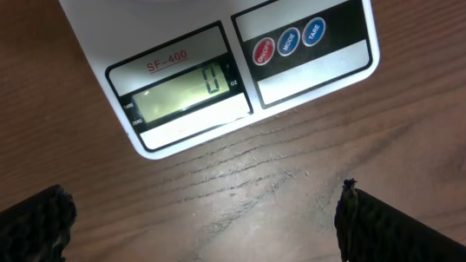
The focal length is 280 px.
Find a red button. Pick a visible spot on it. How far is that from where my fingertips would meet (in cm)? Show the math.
Where the fingertips would meet: at (203, 205), depth ≈ 9.5 cm
Red button: at (263, 50), depth ≈ 15.3 cm
Forward = object depth − fingertip depth = 15.3 − 9.5 = 5.8 cm
Right of the fingertips ≈ 3.2 cm
Down from the fingertips ≈ -6.4 cm
Total distance = √(forward² + right² + down²) = √(5.8² + 3.2² + (-6.4)²) = 9.2 cm
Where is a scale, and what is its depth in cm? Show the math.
Location: (215, 54)
Edges: (85, 54), (379, 54)
Size in pixels = 379 − 85 = 294 px
Physical size ≈ 16.2 cm
Distance from the camera = focal length × physical size / size in pixels = 280 × 16.2 / 294 = 15.4 cm
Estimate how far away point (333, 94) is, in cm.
17.9
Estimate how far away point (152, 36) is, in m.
0.147
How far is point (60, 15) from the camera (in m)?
0.165
